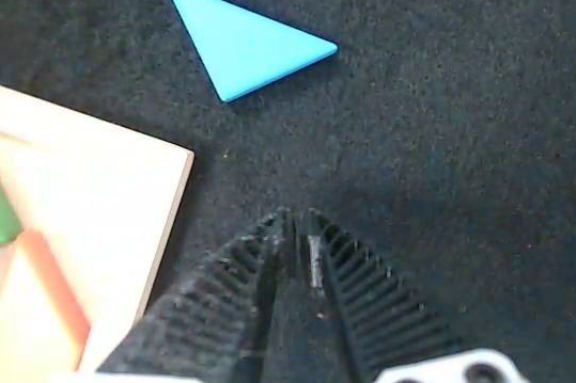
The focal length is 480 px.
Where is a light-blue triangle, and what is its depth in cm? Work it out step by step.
Position in the image: (247, 45)
Opposite edges: (219, 98), (253, 12)
Apparent span = √((253 - 219)² + (98 - 12)²) = 92 px
Real span ≈ 2.4 cm
Distance = focal length · real span / apparent span = 480 · 2.4 / 92 = 12.5 cm
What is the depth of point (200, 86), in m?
0.14
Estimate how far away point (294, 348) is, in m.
0.14
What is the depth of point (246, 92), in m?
0.13
